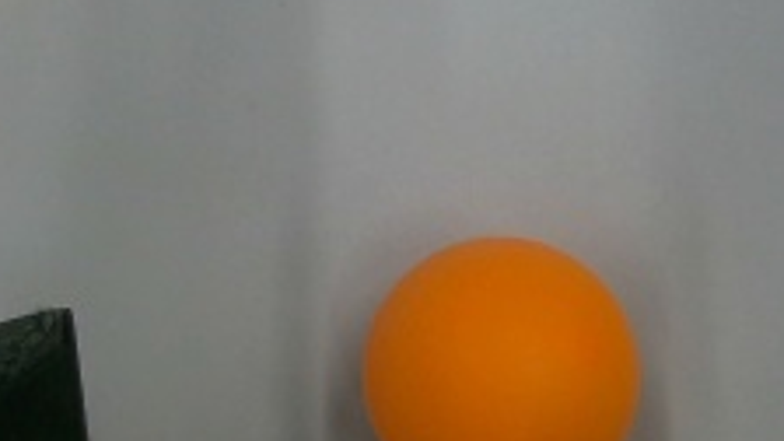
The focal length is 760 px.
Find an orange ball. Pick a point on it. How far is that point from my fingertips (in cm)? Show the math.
Where the fingertips would meet: at (453, 337), depth ≈ 11.4 cm
Orange ball: at (498, 358), depth ≈ 10.2 cm
Forward = object depth - fingertip depth = 10.2 - 11.4 = -1.2 cm
Right of the fingertips ≈ 0.5 cm
Down from the fingertips ≈ 0.2 cm
Total distance = sqrt(forward^2 + right^2 + down^2) = sqrt((-1.2)^2 + 0.5^2 + 0.2^2) = 1.3 cm
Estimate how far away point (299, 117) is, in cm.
14.5
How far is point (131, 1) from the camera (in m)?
0.151
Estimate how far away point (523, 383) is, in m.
0.101
